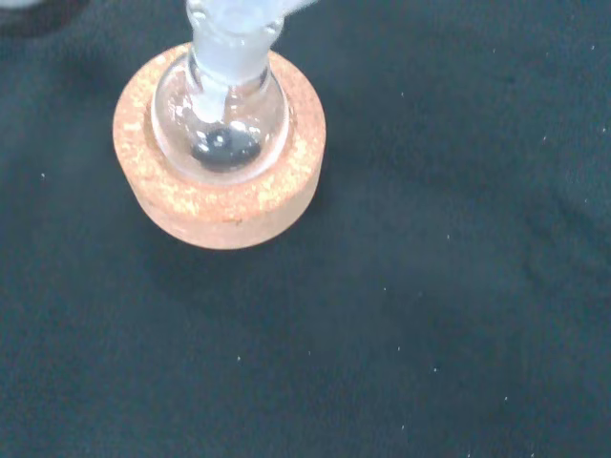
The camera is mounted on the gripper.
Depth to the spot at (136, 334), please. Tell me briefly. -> 21 centimetres, roughly.
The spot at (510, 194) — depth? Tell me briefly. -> Depth: 25 centimetres.
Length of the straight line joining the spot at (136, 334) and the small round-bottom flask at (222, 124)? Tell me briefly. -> About 9 centimetres, straight-line.
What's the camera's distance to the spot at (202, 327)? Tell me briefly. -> It's roughly 22 centimetres from the lens.
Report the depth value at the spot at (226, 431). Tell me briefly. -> I'd estimate 21 centimetres.
